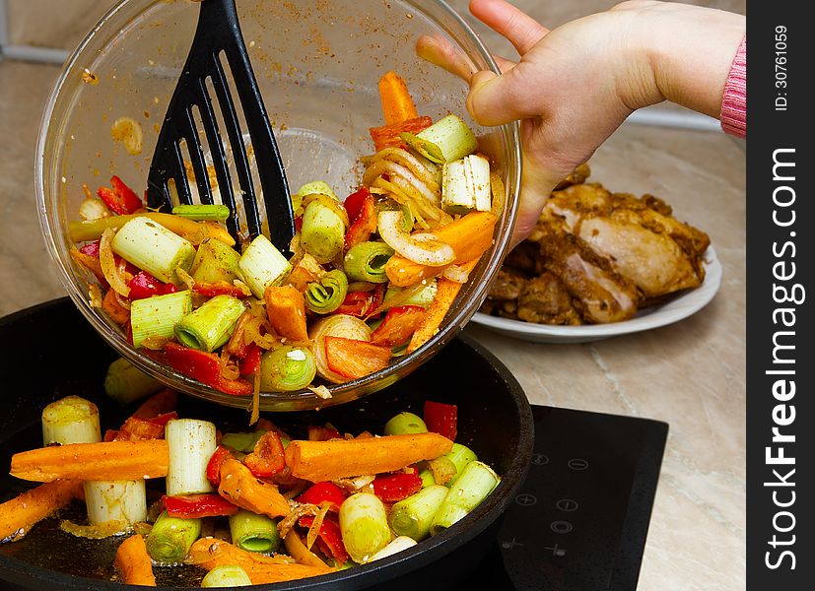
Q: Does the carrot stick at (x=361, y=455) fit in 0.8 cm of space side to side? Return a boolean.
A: False
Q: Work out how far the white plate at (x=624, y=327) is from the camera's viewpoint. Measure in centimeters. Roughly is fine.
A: 103 cm.
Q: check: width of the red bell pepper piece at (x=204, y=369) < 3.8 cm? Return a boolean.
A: True
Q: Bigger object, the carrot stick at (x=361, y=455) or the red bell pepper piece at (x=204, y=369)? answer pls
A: The carrot stick.
